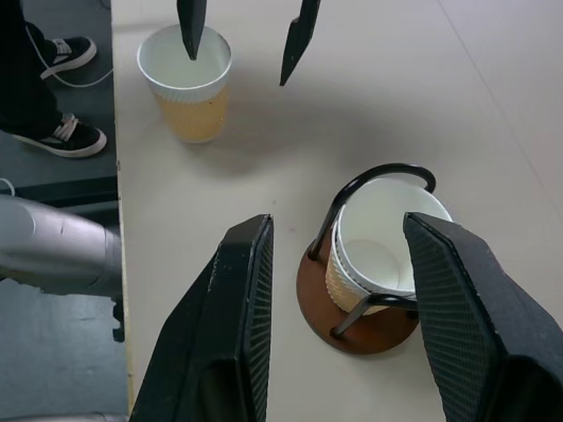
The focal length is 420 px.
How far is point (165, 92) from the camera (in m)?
0.32
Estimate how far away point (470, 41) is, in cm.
49.2
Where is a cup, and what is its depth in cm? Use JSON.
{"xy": [190, 90], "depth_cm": 31.5}
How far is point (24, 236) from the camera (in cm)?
39.3
